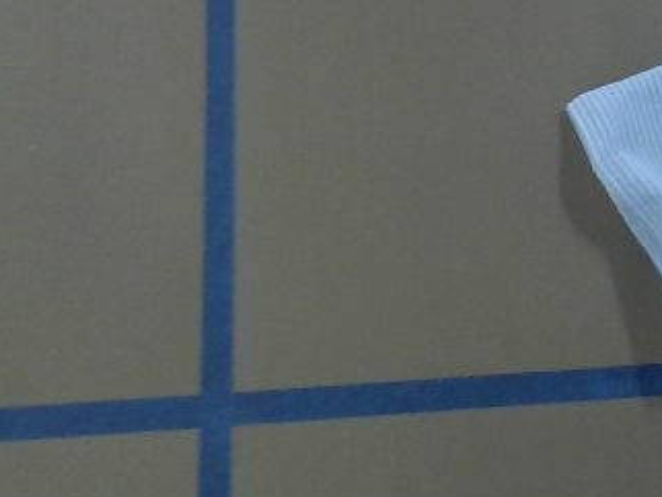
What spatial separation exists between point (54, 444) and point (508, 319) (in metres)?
0.15

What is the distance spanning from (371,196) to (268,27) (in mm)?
70

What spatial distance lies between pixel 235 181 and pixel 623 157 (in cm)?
12.8

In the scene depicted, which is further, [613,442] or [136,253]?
[136,253]

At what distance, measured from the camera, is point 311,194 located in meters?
0.32

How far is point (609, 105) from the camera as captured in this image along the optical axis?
30.7cm

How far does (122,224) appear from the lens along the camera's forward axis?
324mm

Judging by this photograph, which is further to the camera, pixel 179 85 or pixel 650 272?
pixel 179 85

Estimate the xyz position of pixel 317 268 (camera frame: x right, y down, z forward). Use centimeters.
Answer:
(-0.4, 0.6, 31.6)

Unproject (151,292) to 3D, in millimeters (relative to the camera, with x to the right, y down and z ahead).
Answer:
(-57, 14, 319)

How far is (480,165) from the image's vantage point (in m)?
0.32

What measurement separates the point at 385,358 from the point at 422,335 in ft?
0.04

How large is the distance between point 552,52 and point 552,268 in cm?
7.6

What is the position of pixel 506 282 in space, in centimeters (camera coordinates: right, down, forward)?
(5.7, 1.1, 31.0)

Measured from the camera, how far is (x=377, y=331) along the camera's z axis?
0.31 metres

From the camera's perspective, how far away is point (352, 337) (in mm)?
311

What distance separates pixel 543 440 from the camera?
11.81 inches

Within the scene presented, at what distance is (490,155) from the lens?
31.8cm

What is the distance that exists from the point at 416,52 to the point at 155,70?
8.9 centimetres

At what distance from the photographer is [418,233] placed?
0.32 m
